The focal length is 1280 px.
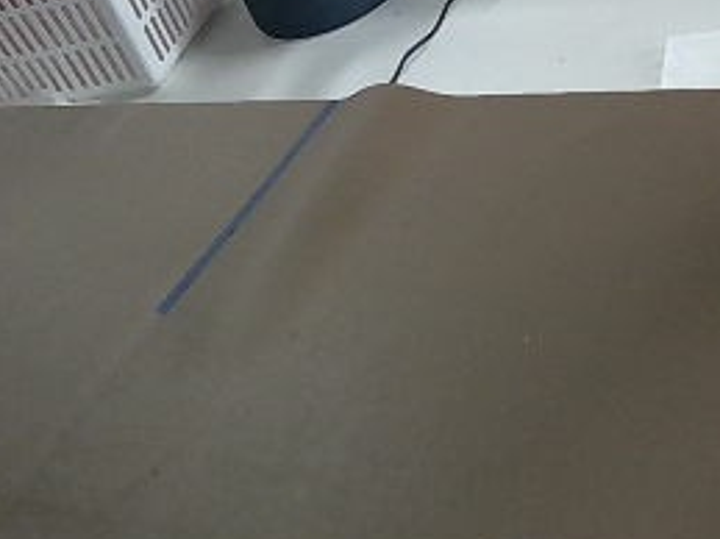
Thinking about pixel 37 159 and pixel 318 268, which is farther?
pixel 37 159

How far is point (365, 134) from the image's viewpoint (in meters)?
0.777

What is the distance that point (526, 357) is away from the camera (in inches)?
22.48

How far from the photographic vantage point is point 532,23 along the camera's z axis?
1.013 metres

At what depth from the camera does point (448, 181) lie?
0.701m

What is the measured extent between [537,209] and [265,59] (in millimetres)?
548

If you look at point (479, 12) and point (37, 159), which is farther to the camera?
point (479, 12)

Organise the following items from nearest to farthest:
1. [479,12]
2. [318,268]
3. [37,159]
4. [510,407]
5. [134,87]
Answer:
[510,407] < [318,268] < [37,159] < [479,12] < [134,87]

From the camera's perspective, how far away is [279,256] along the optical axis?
2.334 feet

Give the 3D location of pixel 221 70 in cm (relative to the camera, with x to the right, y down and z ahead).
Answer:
(-12.6, -18.0, 116.2)

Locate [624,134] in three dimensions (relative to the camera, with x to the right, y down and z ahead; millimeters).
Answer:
(139, -71, 668)

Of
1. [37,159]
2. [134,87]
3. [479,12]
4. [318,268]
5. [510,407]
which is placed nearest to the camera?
[510,407]

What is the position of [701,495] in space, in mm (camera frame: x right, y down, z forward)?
(126, 83, 478)

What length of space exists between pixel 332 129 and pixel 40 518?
29.4 centimetres

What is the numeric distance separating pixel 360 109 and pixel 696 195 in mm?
263

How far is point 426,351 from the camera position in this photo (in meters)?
0.603

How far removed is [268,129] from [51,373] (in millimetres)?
213

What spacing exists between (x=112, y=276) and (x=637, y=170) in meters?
0.316

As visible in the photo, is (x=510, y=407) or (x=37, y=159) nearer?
(x=510, y=407)

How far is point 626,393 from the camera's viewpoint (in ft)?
1.742

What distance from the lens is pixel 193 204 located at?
2.611 ft

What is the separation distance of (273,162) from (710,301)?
1.081 ft

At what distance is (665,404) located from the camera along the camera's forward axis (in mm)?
517
